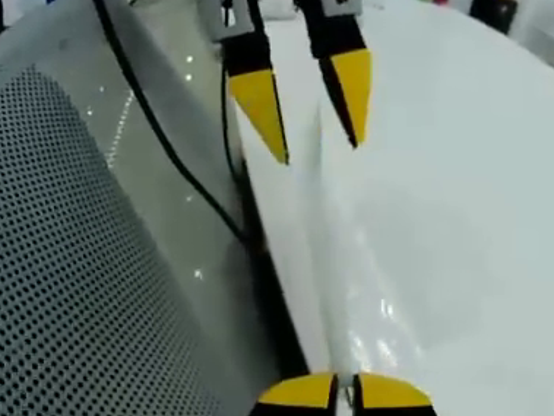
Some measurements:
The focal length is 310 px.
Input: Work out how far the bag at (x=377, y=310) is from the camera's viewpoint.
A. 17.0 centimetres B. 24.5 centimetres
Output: B
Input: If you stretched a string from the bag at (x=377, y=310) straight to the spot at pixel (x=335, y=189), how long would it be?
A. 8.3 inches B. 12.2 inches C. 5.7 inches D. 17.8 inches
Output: C
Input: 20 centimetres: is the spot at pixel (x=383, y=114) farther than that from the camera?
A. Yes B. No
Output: A
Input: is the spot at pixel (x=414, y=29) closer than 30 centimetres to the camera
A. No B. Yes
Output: A
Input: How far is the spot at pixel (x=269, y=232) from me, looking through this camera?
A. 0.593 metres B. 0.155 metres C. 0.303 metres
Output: C
